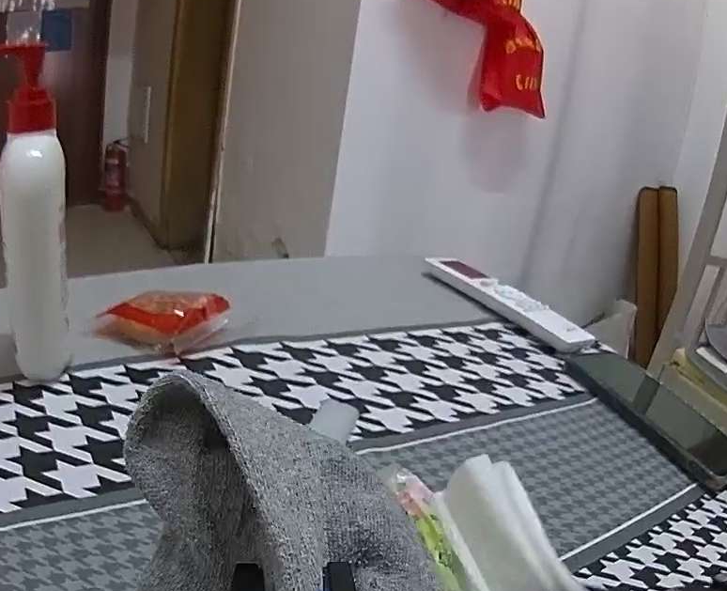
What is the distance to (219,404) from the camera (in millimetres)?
112

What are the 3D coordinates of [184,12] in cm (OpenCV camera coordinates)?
(-76.6, -137.1, 240.2)

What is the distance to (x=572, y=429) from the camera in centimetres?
36.6

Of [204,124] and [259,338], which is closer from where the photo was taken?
[259,338]

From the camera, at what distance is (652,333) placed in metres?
2.218

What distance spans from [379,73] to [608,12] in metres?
0.948

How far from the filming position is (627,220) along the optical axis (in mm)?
2149

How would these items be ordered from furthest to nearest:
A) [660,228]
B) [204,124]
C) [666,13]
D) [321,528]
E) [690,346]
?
[204,124]
[660,228]
[666,13]
[690,346]
[321,528]

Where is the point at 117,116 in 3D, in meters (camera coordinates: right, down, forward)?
(-1.529, -1.243, 3.423)

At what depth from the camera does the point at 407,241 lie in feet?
5.284

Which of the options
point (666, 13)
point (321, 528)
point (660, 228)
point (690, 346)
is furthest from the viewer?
point (660, 228)

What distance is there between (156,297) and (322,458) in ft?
0.959

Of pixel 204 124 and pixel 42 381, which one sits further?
pixel 204 124

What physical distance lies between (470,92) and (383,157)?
12.90 inches

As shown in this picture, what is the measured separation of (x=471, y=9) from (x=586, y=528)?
55.02 inches

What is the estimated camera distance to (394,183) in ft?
4.964

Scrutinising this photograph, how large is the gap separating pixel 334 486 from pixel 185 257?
8.969ft

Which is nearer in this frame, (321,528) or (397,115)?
(321,528)

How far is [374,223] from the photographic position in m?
1.530

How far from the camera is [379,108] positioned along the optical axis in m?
1.404

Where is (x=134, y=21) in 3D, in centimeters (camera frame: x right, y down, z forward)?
(-135.3, -183.7, 321.5)

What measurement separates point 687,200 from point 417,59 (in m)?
1.475

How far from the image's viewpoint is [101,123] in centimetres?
338.7
